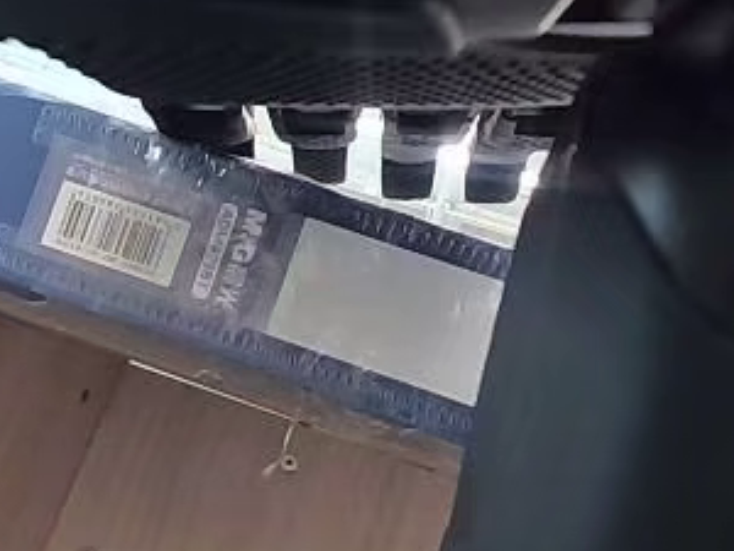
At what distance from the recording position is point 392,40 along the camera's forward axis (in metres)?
0.06

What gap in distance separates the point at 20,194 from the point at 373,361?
8.0cm

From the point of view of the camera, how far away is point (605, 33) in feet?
0.20

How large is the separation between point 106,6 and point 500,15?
32mm

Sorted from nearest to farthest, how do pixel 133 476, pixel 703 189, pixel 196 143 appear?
pixel 703 189 → pixel 196 143 → pixel 133 476

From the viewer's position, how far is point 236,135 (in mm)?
138

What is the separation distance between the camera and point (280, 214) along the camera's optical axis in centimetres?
15.0

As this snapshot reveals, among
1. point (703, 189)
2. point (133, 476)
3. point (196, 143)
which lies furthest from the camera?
point (133, 476)

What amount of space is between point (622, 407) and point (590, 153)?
0.070 ft

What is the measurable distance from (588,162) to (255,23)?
30 mm

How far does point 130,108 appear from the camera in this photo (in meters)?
0.15

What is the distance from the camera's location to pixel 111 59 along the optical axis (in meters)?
0.07

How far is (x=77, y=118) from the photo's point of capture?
0.15 metres

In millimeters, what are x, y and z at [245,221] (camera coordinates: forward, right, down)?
(151, -25, -11)

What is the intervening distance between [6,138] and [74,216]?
2.1cm

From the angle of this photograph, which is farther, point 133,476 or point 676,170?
point 133,476

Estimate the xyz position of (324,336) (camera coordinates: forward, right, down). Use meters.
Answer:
(0.150, -0.009, 0.012)

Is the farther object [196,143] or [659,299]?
[196,143]

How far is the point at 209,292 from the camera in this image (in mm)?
162

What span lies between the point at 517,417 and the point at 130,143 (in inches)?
4.37

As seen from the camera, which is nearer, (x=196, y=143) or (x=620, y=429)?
(x=620, y=429)

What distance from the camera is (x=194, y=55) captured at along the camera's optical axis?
6.6 centimetres

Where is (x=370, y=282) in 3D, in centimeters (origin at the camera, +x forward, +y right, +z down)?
(15.0, 0.1, 0.1)
